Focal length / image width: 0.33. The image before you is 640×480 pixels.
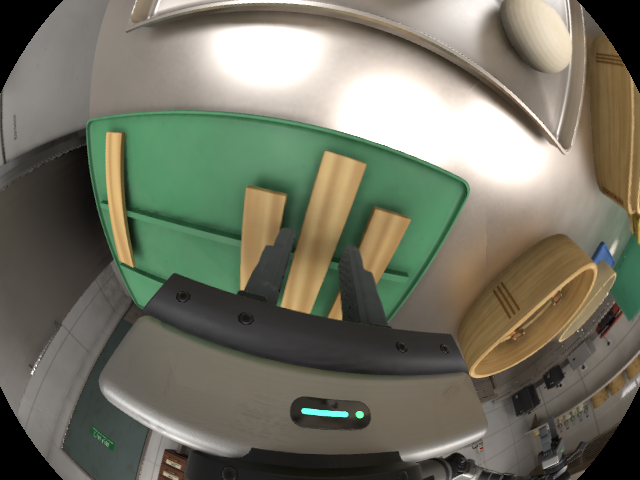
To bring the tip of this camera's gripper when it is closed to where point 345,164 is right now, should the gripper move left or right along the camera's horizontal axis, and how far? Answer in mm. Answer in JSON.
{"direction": "right", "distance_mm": 19}

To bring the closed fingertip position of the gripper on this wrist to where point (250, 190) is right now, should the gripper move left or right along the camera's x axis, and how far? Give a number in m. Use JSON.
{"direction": "left", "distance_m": 0.047}

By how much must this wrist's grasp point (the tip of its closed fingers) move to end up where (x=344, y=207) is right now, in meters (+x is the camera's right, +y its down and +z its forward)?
(0.019, -0.030, -0.004)

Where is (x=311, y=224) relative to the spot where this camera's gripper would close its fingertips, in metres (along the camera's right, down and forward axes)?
(-0.005, -0.018, 0.003)

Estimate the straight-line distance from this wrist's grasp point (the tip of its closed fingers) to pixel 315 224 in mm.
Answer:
18

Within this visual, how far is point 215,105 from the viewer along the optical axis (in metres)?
0.12

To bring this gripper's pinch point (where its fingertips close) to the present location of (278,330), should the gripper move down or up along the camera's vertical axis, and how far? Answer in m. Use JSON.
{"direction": "down", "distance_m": 0.019}

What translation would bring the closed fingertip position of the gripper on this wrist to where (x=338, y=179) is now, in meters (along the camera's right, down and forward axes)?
(0.014, -0.047, -0.013)

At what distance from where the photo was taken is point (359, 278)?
0.375 ft

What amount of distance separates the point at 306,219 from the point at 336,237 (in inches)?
1.05

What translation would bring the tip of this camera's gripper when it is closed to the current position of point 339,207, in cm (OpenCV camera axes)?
(1.6, -3.0, -0.4)

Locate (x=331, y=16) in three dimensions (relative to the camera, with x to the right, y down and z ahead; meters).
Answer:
(0.007, -0.141, 0.080)

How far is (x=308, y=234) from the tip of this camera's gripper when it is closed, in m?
0.01

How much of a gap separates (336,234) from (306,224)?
0.078ft

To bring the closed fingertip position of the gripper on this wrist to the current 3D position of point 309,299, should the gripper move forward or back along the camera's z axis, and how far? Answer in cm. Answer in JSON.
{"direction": "forward", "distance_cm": 3.9}

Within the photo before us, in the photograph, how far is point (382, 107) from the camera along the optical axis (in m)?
0.12

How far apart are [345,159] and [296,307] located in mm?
141

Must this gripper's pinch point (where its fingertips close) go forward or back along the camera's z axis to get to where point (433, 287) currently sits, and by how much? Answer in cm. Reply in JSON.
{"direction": "forward", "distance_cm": 5.6}

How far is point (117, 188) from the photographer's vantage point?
140 mm

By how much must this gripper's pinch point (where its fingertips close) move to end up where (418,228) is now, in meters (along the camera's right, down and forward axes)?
(0.085, -0.016, 0.012)
